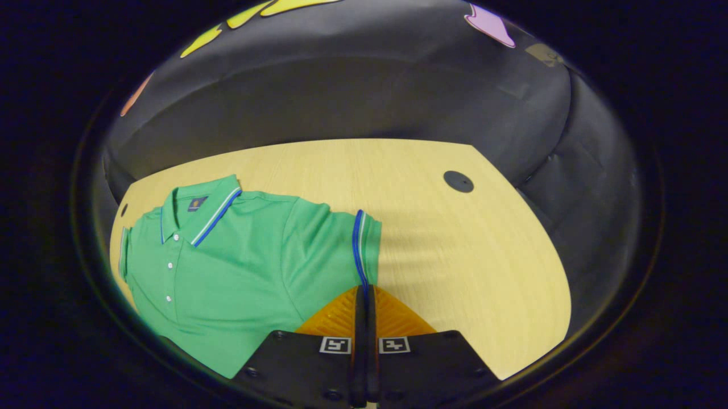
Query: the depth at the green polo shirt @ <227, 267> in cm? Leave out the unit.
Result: 14.0
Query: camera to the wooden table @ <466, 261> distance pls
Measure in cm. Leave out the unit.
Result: 16.7
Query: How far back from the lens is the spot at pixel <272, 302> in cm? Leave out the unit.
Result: 13.3
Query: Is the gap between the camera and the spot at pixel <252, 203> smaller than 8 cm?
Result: no
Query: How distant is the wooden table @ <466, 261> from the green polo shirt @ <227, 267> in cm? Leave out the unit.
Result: 25.2
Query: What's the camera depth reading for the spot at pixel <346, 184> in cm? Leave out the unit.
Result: 23.7
